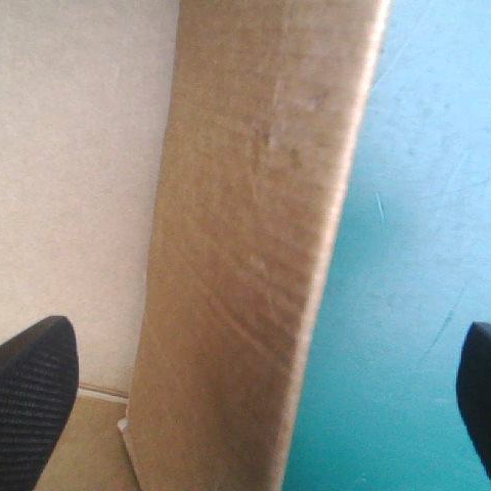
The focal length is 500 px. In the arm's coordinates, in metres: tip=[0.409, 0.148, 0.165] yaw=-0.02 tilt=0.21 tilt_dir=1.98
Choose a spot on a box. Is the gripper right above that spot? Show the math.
Box: at (56, 102)
Where the gripper would land: (269, 354)
Offset right in the picture ≈ -0.089 m
Offset up in the picture ≈ 0.063 m
Picture right, in the arm's axes = (cos(yaw), sin(yaw)) = (cos(-0.02), sin(-0.02)) = (1.000, -0.020)
Picture up, in the arm's axes = (-sin(yaw), cos(yaw)) = (0.020, 1.000)
Move = offset right * picture right + offset up * picture up = -0.089 * (1.000, -0.020) + 0.063 * (0.020, 1.000) = (-0.088, 0.065) m
Target = tip + move = (0.409, 0.148) + (-0.088, 0.065) = (0.321, 0.213) m
Distance to move = sqrt((-0.088)^2 + 0.065^2) = 0.109 m
Lined up (within 0.02 m)? 0.109 >= 0.02, so no
